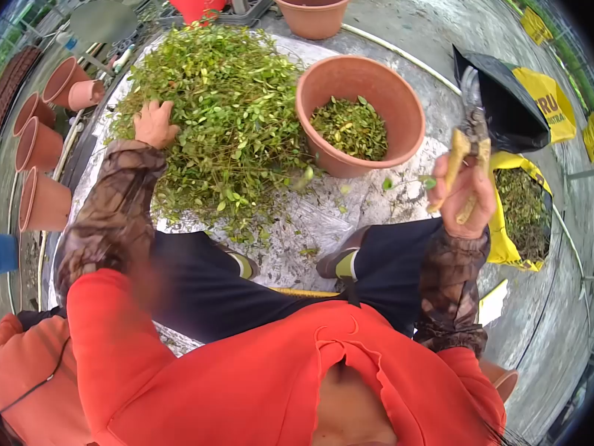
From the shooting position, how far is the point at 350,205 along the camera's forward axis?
26.19 inches

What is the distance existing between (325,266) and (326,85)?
0.480m

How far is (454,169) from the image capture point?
7.58 inches

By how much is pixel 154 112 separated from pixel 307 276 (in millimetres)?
583

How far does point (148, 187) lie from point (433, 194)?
1.300 ft

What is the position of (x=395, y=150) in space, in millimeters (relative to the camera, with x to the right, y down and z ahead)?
(259, -190, 538)

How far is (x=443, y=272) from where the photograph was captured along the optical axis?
26.6 cm

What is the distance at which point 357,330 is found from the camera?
0.932 ft

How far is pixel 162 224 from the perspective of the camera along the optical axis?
0.665 m

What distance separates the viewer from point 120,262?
206mm

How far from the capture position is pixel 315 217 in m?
0.662

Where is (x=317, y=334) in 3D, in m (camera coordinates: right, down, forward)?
(0.028, 0.142, 0.268)

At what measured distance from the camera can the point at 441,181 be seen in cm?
20.5

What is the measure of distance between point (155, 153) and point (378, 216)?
2.000 feet

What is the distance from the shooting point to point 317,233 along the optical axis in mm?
670

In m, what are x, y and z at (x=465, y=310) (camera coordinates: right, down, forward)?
(0.260, 0.131, 0.259)

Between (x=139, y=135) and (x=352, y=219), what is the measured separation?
583mm
